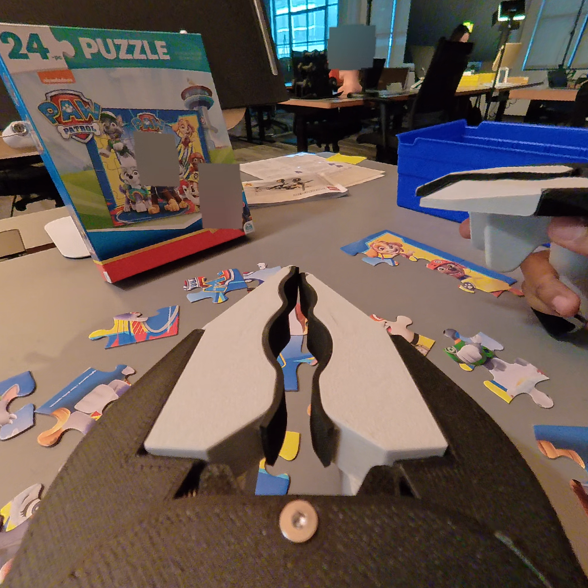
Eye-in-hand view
Let me know the depth of the surface at (176, 318). Answer in cm. A rough figure will do. Answer: 29 cm.
What's the distance to the surface at (23, 516) from the camera position? Answer in cm. A rough figure will do. Answer: Roughly 16 cm.
How far away from the viewer does the surface at (91, 238) sit? Answer in cm. A rough figure will do. Answer: The camera is 31 cm from the surface at (91, 238).
Quick one: depth of the surface at (485, 214)? Answer in cm. A rough figure will do. Answer: 20 cm.
how far away is the surface at (176, 318) from the surface at (382, 215)
Answer in cm. A rough figure will do. Answer: Around 34 cm, point to point.
Can you tell how far the surface at (146, 204) is from the camera? Answer in cm. A rough figure will do. Answer: Looks like 34 cm.
depth check: the surface at (31, 74) vs the surface at (382, 215), which is farther Answer: That would be the surface at (382, 215).
